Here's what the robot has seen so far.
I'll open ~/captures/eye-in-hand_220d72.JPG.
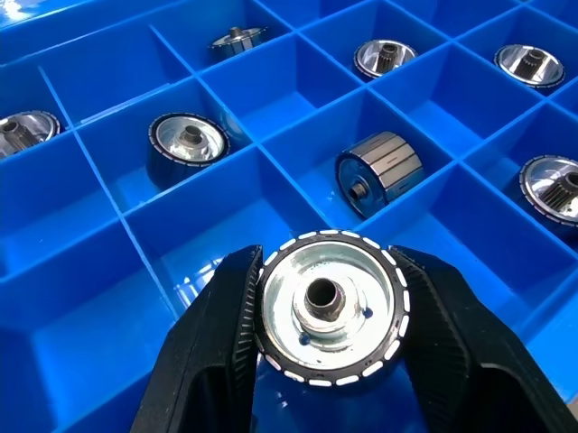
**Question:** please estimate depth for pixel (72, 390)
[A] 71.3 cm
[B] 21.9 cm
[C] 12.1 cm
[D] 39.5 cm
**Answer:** [C]

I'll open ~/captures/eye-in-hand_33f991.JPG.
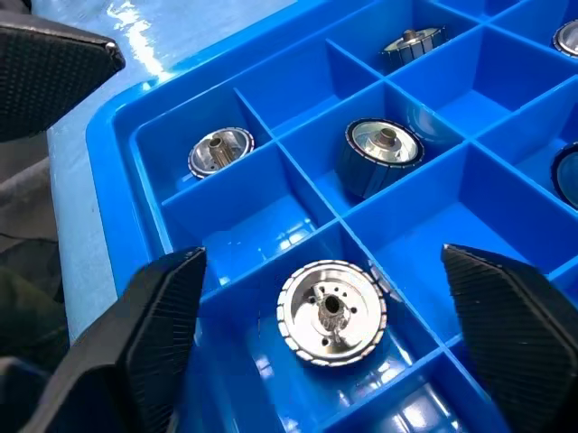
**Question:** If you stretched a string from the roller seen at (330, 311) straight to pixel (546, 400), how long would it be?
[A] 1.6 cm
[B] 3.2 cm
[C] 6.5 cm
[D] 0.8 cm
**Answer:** [C]

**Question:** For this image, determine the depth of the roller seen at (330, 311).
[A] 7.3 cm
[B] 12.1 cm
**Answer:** [B]

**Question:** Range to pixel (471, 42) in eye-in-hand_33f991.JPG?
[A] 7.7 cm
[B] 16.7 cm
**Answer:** [B]

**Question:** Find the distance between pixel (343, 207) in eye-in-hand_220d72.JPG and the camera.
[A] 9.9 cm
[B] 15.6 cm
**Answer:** [B]

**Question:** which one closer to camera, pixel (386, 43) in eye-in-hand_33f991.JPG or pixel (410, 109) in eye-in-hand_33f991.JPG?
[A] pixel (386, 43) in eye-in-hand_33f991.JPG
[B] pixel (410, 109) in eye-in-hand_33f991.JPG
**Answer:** [B]

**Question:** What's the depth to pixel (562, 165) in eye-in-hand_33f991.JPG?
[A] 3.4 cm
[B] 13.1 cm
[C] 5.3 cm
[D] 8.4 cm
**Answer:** [B]

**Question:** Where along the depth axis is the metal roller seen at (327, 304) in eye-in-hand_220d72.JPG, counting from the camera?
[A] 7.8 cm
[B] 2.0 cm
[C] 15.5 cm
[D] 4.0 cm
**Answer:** [A]

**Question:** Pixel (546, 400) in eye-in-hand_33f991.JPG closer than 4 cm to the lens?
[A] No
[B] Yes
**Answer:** [A]

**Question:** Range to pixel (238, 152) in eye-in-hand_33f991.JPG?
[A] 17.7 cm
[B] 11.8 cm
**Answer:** [A]

